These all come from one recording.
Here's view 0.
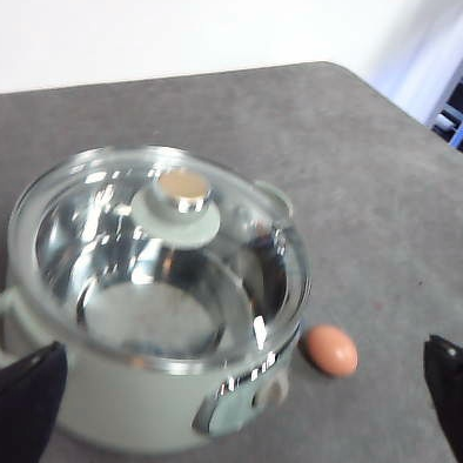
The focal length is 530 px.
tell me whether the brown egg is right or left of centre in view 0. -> right
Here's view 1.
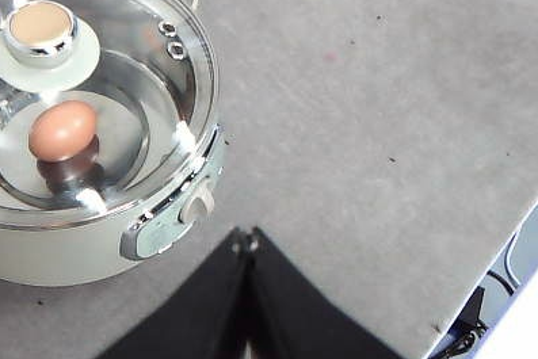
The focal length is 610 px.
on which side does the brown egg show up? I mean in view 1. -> left
